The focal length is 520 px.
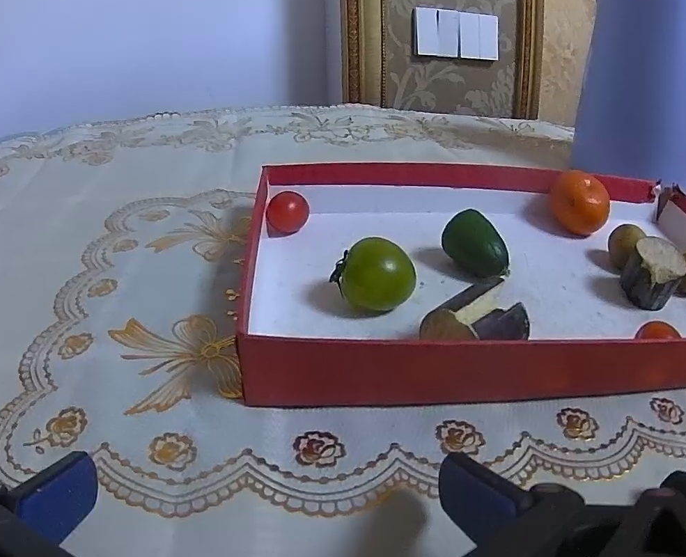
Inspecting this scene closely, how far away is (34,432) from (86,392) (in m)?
0.029

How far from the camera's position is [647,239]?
0.266m

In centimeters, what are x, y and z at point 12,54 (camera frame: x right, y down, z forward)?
(-57.0, -42.3, 73.0)

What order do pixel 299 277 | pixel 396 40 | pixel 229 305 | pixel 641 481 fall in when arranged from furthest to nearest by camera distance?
pixel 396 40 > pixel 299 277 > pixel 229 305 > pixel 641 481

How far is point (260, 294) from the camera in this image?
25.9 cm

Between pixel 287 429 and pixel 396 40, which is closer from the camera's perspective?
pixel 287 429

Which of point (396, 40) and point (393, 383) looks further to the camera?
point (396, 40)

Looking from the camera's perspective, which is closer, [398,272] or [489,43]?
[398,272]

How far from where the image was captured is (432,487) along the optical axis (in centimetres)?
16.3

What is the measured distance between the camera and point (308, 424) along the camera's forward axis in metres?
0.186

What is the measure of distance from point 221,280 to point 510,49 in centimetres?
88.1

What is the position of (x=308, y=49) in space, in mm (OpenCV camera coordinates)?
(-52, -430, 907)

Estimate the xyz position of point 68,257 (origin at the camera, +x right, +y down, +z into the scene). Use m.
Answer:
(-0.171, -0.016, 0.294)

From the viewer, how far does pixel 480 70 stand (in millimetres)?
918

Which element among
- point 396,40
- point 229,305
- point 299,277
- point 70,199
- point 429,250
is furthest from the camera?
point 396,40

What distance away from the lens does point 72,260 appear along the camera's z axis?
29.2 centimetres

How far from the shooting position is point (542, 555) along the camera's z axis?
70mm

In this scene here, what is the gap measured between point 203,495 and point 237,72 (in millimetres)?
875

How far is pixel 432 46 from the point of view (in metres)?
0.867

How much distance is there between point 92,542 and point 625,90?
0.503 meters

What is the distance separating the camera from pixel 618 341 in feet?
0.605

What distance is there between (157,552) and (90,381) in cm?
9.1

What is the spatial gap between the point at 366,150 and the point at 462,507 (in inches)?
15.78
